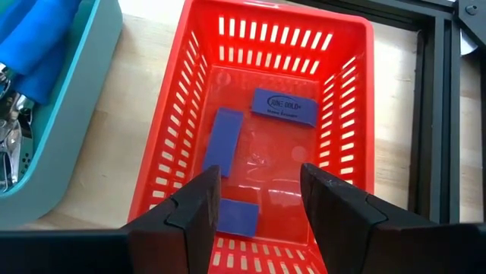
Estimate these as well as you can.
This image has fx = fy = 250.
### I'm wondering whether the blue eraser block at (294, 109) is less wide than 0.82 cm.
No

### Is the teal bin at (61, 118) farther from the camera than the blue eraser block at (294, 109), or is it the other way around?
I'd go with the blue eraser block.

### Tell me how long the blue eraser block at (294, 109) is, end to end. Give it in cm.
Best guess, 4.8 cm.

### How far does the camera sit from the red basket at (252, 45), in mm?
The red basket at (252, 45) sits about 177 mm away.

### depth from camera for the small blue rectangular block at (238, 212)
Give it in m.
That's 0.166 m.

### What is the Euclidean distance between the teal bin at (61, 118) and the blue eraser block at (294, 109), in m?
The distance is about 0.148 m.

